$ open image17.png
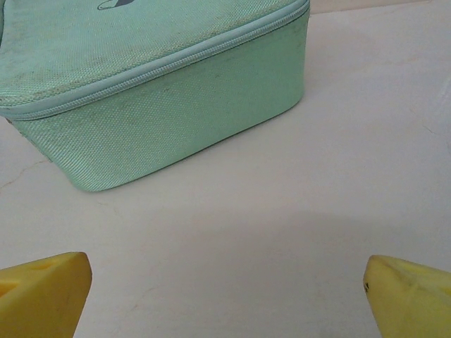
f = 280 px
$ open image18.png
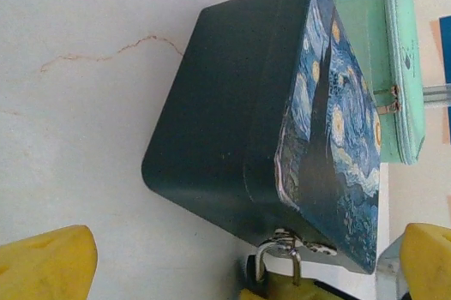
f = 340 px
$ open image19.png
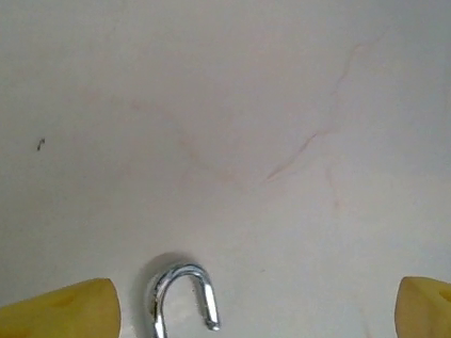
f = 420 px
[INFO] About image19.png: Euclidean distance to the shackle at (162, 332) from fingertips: 5.6 cm
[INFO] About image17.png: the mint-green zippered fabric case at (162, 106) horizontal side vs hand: left
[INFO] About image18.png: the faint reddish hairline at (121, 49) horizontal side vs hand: left
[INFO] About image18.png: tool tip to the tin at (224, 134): 6.1 cm
